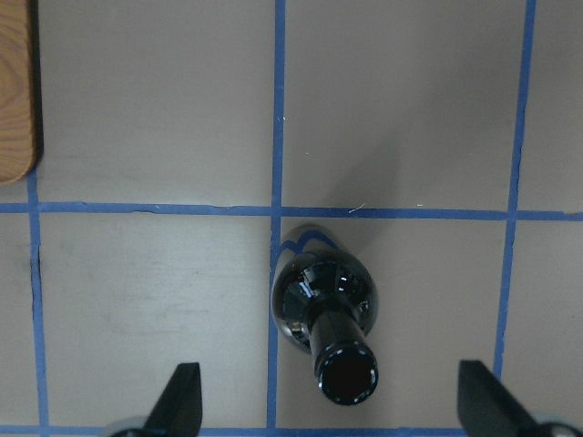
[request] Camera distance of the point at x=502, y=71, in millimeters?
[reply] 413 mm.
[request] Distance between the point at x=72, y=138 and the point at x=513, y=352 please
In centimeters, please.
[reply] I get 50.4 cm.
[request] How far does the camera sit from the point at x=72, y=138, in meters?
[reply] It's roughly 0.411 m from the lens.
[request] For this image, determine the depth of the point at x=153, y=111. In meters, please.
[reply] The point at x=153, y=111 sits about 0.410 m away.
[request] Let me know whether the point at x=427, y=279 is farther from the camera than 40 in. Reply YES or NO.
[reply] NO
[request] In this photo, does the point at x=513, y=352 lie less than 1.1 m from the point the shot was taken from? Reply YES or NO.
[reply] YES
